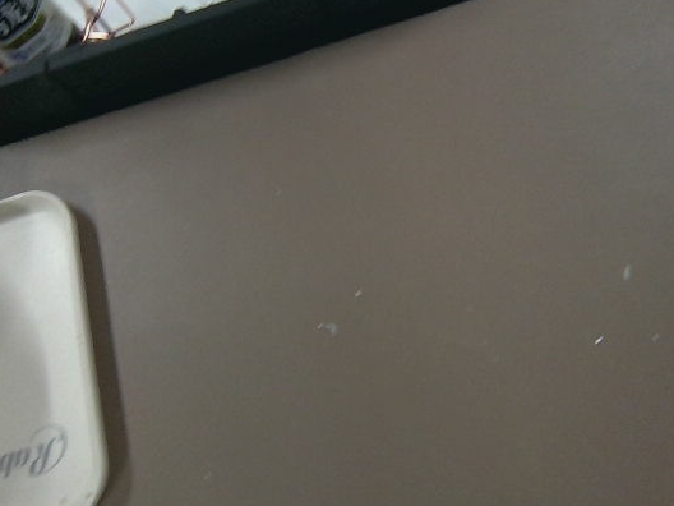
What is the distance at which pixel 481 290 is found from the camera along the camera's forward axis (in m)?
0.332

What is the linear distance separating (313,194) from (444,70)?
11.5 cm

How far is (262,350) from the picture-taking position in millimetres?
348

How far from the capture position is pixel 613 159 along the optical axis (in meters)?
0.339

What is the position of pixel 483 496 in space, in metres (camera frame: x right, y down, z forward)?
(0.075, 0.124, 0.303)

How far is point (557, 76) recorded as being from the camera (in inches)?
14.22

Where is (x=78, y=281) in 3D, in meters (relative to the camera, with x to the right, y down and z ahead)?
(-0.166, 0.018, 0.380)

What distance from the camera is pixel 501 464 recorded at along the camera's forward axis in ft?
1.001

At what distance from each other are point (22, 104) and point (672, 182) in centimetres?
41.9

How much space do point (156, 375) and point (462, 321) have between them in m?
0.184

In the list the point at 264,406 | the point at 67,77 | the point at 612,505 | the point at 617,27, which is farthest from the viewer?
the point at 67,77

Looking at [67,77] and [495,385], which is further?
[67,77]

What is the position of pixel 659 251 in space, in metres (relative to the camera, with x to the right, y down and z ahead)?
(0.173, -0.001, 0.319)

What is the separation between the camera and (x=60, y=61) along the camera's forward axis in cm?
39.7

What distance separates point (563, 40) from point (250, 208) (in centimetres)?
22.0

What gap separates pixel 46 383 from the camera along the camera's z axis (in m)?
0.364

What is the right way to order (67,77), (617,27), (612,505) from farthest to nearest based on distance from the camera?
(67,77), (617,27), (612,505)

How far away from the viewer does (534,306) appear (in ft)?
1.065

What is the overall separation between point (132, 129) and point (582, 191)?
0.297 meters

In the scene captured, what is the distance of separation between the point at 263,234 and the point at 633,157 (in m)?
0.220

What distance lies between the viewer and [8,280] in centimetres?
38.9

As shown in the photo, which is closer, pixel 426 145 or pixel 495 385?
pixel 495 385
